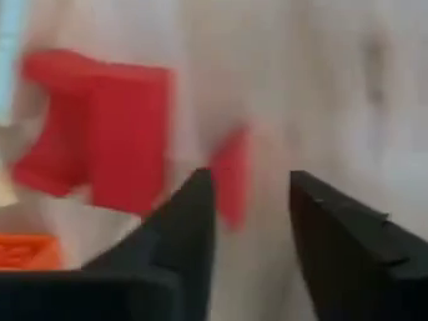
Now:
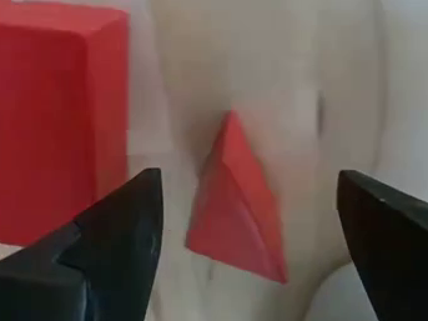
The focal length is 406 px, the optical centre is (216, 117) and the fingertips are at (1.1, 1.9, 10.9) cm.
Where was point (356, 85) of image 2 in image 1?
[312, 117]
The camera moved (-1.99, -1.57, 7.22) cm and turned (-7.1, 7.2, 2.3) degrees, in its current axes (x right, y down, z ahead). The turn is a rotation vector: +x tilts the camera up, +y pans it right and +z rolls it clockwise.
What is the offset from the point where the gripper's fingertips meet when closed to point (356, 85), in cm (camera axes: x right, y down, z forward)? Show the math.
In image 1: (312, 117)
Lens distortion: small
Without the rotation = (312, 117) rotated by (7.1, -7.2, -2.3) degrees = (259, 64)
Parallax in x = 259 - 356 = -97 px
Pixels from centre = 259 - 216 = 43 px
Depth = (focal length * move right - pixels from centre * move ahead) / parallax = (406 * (-1.99) - 43 * 7.22) / (-97) = (-807.94 - 310.46) / (-97) = -1118.4 / (-97) = 11.5 cm
Right of the camera = (x - centre x) * depth / focal length = (356 - 216) * 11.5 / 406 = 4.0 cm
Down from the camera = (y - centre y) * depth / focal length = (85 - 117) * 11.5 / 406 = -0.9 cm
From the fingertips = (right, down, depth) - fingertips = (4.0, -0.9, 11.5) - (1.1, 1.9, 10.9) = (2.9, -2.8, 0.6) cm
Would closing now pinch that exact spot? no
